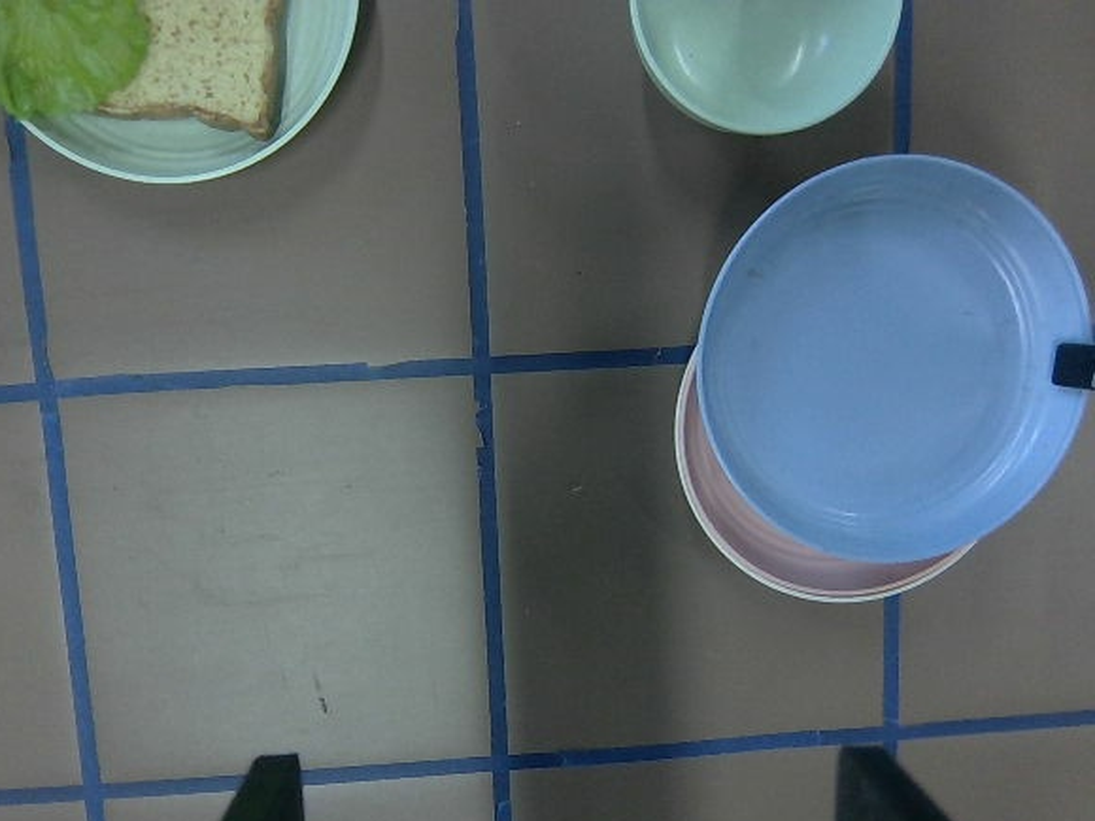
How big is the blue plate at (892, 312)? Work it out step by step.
True size ≈ 21.1 cm
Edges: (894, 157), (894, 561)
Size in pixels = 561 - 157 = 404 px
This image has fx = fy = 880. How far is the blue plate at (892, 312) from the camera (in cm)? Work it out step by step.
Distance from the camera = focal length · true size / size in pixels = 880 · 21.1 / 404 = 46.0 cm
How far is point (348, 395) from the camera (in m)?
0.497
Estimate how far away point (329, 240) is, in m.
0.486
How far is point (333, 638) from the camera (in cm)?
51.6
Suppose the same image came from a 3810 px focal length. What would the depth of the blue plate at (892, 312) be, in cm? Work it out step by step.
Distance from the camera = focal length · true size / size in pixels = 3810 · 21.1 / 404 = 199.0 cm
